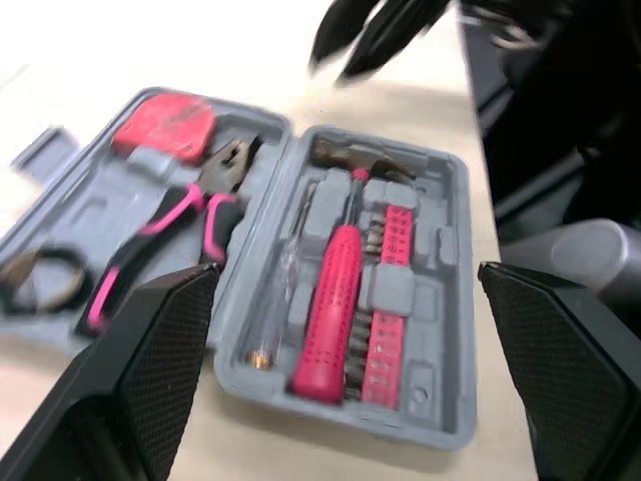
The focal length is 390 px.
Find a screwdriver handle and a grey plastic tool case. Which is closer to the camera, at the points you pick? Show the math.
Screwdriver handle: pixel (316, 380), depth ≈ 17.4 cm
Grey plastic tool case: pixel (94, 185), depth ≈ 23.7 cm
Comparison: 17.4 < 23.7
Answer: screwdriver handle
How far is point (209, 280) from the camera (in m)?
0.095
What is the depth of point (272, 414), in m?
0.178
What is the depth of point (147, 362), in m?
0.062
